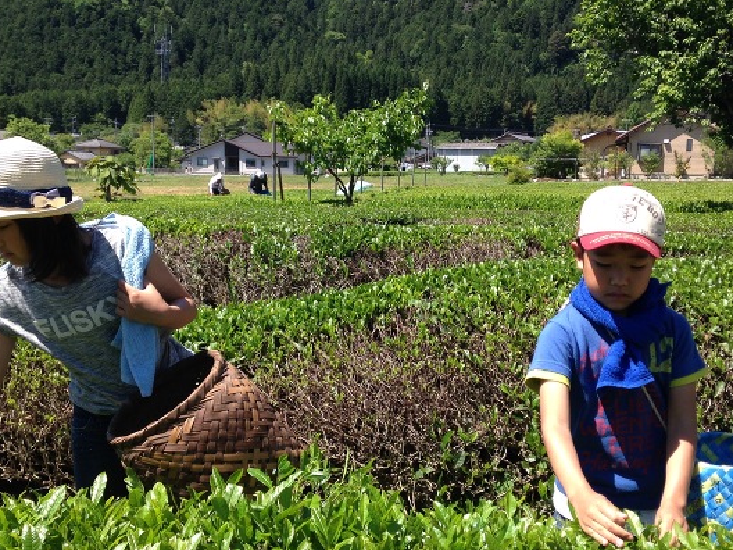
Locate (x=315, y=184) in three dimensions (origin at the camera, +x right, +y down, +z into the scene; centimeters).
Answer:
(-338, -607, 5767)

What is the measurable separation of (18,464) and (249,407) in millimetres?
1986

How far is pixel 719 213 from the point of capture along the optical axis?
57.4 ft

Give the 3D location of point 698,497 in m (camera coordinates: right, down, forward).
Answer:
(0.84, 0.57, 2.17)

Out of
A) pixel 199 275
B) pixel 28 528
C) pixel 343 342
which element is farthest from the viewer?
pixel 199 275

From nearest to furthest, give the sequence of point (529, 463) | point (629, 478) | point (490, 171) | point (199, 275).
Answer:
point (629, 478), point (529, 463), point (199, 275), point (490, 171)

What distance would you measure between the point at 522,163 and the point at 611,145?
16685 mm

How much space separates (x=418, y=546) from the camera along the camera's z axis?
1.83 m

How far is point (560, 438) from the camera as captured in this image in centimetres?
208

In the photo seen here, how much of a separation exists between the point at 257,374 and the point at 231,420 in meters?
1.50

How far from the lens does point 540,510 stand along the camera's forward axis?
3276mm

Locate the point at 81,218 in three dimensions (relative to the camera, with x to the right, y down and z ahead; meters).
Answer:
(-3.84, -0.76, 11.69)

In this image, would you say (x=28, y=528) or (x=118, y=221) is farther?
(x=118, y=221)

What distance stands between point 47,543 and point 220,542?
1.27 feet

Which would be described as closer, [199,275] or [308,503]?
[308,503]

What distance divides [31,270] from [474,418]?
1.82 m

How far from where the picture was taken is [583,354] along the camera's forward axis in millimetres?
2176

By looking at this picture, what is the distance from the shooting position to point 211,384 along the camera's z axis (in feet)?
7.60

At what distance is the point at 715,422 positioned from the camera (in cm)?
341

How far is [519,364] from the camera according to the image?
3.54 meters

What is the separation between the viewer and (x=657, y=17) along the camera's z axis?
20684 millimetres

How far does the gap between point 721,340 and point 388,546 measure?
2561 mm

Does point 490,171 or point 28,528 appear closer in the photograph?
point 28,528
